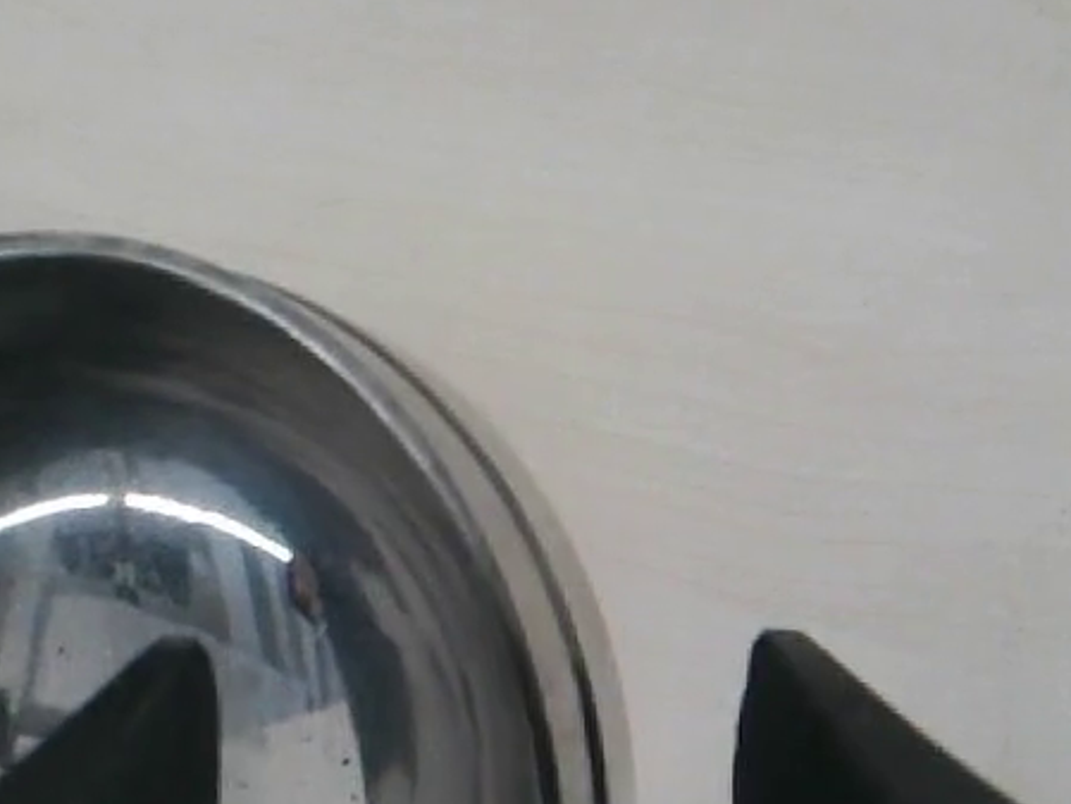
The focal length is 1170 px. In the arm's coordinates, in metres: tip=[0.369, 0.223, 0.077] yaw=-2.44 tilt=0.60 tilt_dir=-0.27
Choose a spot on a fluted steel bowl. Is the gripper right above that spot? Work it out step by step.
Fluted steel bowl: at (165, 681)
Going straight down, the gripper lands at: (642, 660)
Gap right in the picture ≈ -0.020 m
Gap up in the picture ≈ 0.005 m
Picture right, in the arm's axes = (cos(yaw), sin(yaw)) = (cos(-2.44), sin(-2.44)) = (-0.764, -0.645)
Picture up, in the arm's axes = (-sin(yaw), cos(yaw)) = (0.645, -0.764)
Move = gap right · picture right + gap up · picture up = -0.020 · (-0.764, -0.645) + 0.005 · (0.645, -0.764) = (0.019, 0.009) m
New position = tip + move = (0.369, 0.223) + (0.019, 0.009) = (0.388, 0.232) m
Length of the move = √(0.019² + 0.009²) = 0.021 m
Lined up (within 0.02 m)? 0.021 ≥ 0.02, so no
